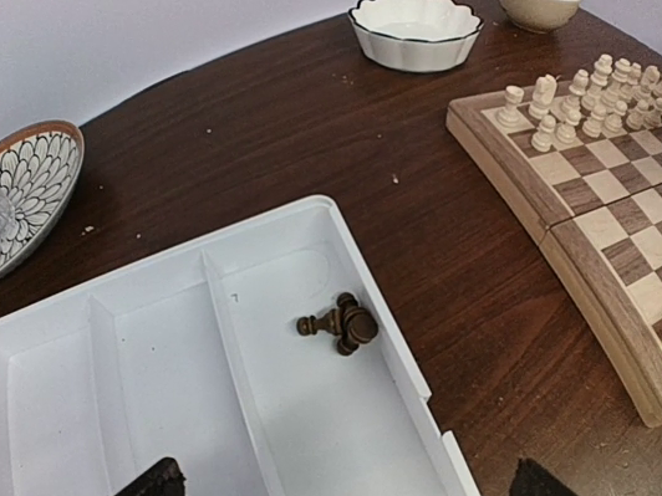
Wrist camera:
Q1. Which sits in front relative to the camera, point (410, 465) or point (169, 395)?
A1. Point (410, 465) is closer.

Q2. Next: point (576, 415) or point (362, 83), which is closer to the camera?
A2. Point (576, 415) is in front.

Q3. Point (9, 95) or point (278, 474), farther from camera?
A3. Point (9, 95) is farther.

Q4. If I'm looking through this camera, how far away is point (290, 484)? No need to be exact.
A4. Its depth is about 190 millimetres.

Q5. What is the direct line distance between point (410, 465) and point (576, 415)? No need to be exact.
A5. The distance is about 102 millimetres.

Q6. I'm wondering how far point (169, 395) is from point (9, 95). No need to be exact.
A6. Around 389 millimetres.

